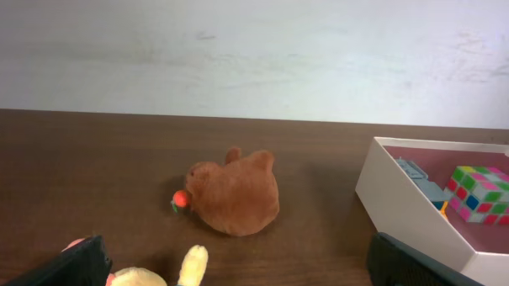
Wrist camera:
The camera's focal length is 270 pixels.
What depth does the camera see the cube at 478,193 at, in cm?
34.8
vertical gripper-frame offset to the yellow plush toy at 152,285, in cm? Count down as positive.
+10.8
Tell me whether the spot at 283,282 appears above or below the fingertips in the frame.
Below.
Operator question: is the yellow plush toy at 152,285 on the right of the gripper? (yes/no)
No.
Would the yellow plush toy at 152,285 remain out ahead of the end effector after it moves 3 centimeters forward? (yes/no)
Yes.
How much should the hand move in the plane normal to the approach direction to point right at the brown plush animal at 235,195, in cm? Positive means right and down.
-0.5, +10.1
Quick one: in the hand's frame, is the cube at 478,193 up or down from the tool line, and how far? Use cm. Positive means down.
+12.9
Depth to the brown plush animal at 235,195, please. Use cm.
29.7
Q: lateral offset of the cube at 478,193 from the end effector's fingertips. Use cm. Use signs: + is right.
+30.6
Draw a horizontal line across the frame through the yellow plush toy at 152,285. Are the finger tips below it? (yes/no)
No.
